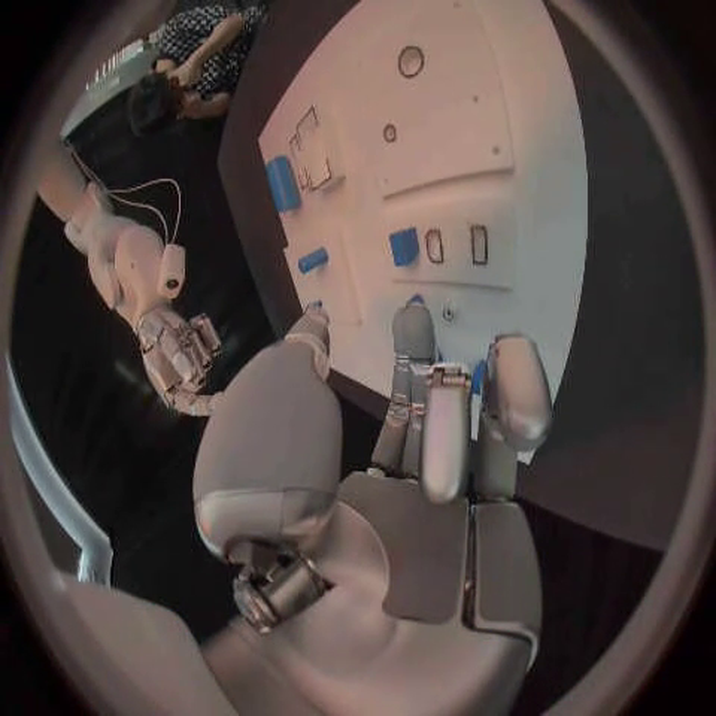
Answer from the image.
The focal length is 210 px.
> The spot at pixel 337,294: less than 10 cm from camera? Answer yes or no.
no
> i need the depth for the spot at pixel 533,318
11.8 cm
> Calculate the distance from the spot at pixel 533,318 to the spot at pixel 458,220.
8.2 cm
